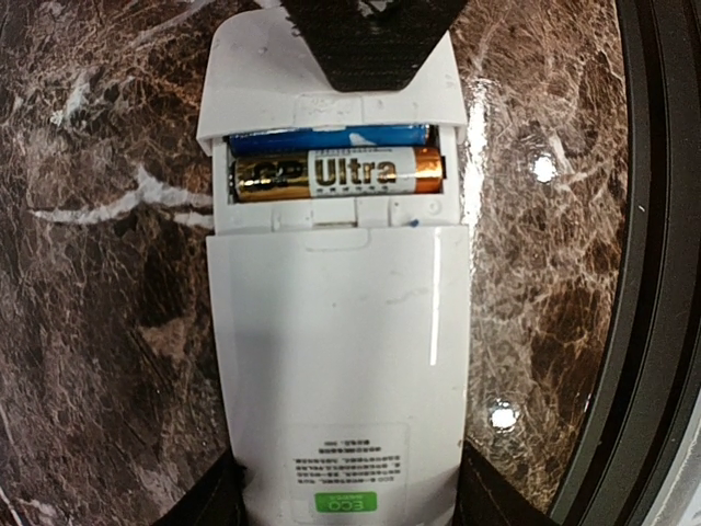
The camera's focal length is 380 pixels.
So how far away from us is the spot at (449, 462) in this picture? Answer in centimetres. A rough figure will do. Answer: 8 cm.
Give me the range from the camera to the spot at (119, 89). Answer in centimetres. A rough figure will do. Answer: 9 cm.
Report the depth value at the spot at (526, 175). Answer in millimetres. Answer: 88 mm.
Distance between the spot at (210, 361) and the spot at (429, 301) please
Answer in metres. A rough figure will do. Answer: 0.06 m.
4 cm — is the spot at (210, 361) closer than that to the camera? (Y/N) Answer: N.
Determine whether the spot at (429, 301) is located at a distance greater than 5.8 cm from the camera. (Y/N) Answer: Y.
